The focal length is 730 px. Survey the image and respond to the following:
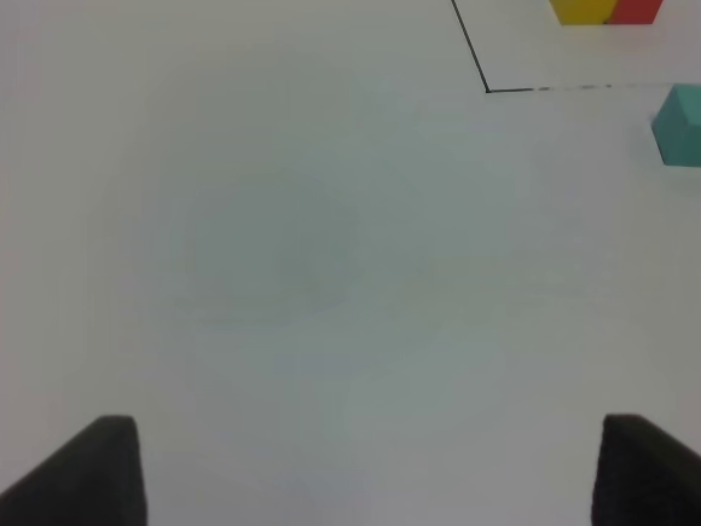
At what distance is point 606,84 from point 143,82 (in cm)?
32.7

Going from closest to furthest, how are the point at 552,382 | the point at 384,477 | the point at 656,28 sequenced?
the point at 384,477 < the point at 552,382 < the point at 656,28

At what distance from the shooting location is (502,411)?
0.376 m

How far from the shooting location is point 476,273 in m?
0.426

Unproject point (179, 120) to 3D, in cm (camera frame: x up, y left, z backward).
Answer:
(9.4, 11.2, -48.4)

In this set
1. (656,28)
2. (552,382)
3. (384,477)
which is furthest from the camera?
(656,28)

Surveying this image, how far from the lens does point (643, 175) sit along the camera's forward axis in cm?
48.1

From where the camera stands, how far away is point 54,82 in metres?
0.497

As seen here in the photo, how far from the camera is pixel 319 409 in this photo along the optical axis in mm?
370

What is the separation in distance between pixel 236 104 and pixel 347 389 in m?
0.222

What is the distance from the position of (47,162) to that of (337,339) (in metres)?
0.215

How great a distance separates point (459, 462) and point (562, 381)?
0.074 m

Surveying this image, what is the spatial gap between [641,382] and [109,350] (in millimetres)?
278

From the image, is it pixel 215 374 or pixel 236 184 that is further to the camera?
pixel 236 184

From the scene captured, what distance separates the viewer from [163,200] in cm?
44.3

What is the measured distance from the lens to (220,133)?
479 millimetres

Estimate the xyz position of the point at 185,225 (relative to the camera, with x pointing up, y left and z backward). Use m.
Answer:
(0.022, 0.097, -0.433)

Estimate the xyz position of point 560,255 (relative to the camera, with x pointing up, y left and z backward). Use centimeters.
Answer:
(0.4, -12.5, -43.9)

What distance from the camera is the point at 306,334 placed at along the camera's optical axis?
1.296 feet

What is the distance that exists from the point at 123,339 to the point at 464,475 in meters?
0.186

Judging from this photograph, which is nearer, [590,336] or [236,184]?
[590,336]

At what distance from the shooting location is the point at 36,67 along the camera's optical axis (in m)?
0.504
